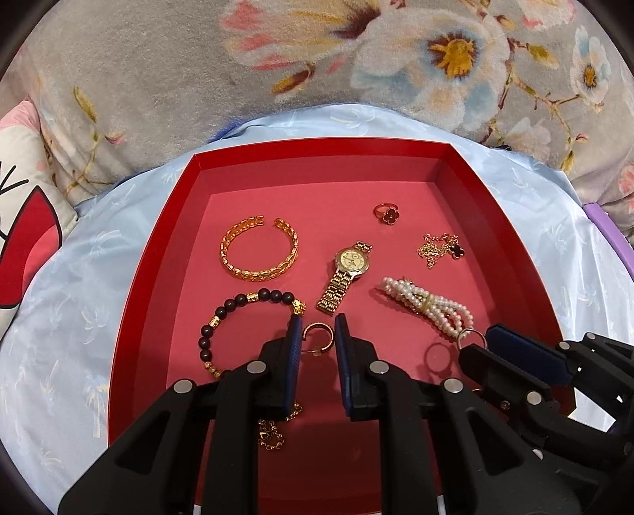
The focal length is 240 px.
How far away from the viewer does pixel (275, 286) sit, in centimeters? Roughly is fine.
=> about 16 centimeters
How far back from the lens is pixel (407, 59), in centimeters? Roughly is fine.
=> about 19 centimeters
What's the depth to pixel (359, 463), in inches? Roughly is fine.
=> about 4 inches
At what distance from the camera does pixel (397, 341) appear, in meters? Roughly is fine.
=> about 0.14 meters
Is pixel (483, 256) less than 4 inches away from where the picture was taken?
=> no
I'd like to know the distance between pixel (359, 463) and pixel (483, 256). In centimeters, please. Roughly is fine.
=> about 17 centimeters
